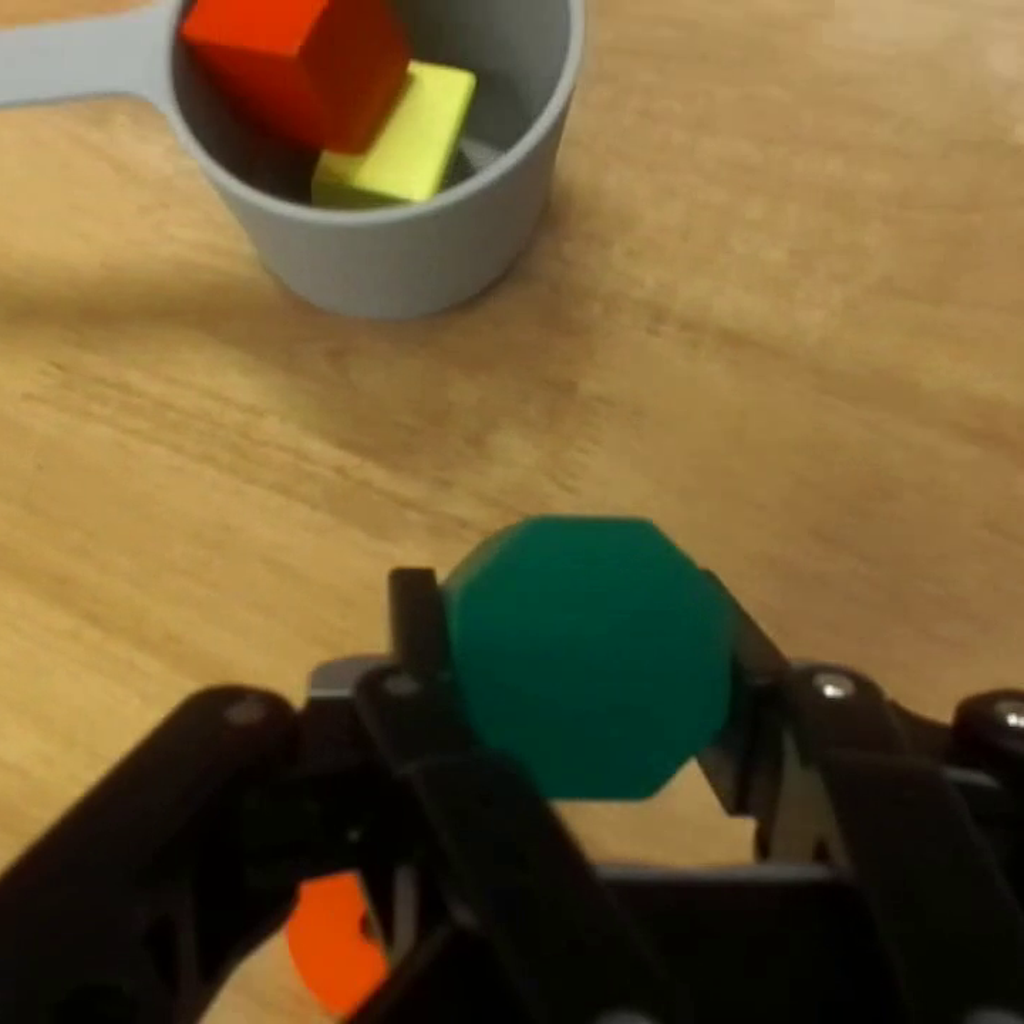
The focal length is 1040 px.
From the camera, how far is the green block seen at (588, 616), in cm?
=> 14.0 centimeters
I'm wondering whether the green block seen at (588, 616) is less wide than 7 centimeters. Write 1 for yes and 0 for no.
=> 1
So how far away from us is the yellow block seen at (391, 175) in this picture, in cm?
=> 23.0 centimeters
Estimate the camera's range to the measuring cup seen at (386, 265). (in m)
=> 0.214 meters
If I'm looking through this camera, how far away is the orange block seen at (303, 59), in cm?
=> 20.4 centimeters
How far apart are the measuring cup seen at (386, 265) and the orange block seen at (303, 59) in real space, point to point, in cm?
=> 4.2 centimeters
